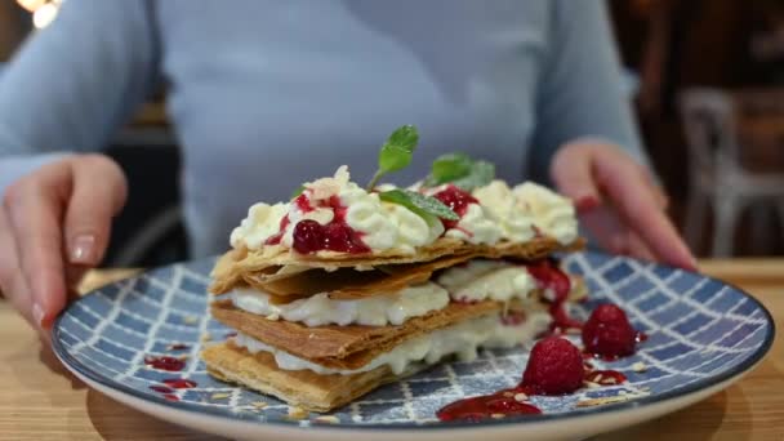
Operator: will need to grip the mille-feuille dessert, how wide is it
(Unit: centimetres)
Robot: roughly 7.5 cm
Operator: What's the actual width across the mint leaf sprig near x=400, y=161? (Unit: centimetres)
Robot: Best guess: 3.2 cm.
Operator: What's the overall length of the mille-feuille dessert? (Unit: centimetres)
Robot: I'd put the mille-feuille dessert at 13.7 cm.
